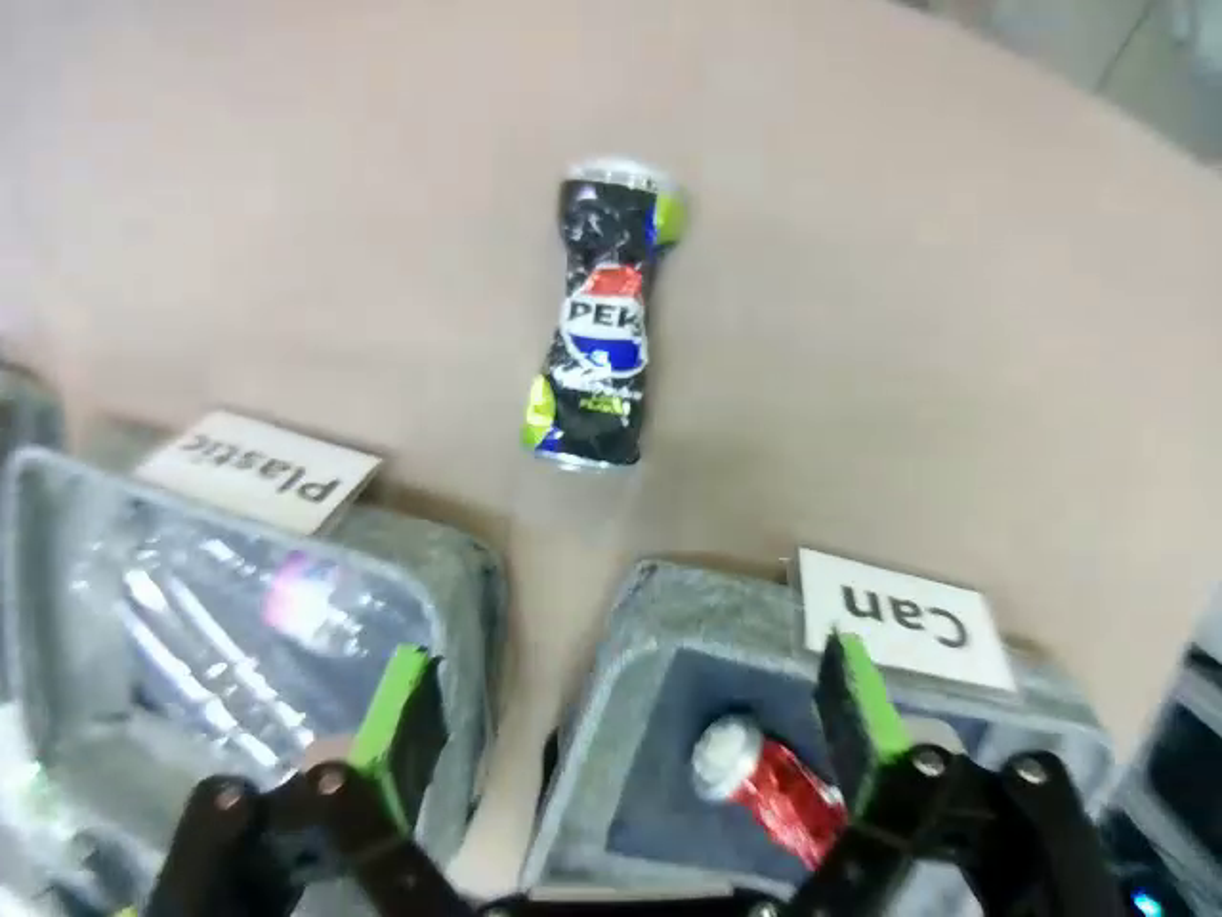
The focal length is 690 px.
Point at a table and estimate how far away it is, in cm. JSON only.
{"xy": [917, 289], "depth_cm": 30.6}
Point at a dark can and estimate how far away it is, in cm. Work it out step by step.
Location: (600, 319)
Edge pixels: (580, 469), (629, 159)
Size in the image = √((629 - 580)² + (469 - 159)²) = 314 px
Actual size ≈ 13.0 cm
Distance = focal length × actual size / size in the image = 690 × 13.0 / 314 = 28.6 cm
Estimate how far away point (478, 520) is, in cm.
35.0
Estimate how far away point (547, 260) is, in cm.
32.0
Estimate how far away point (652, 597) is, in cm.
30.4
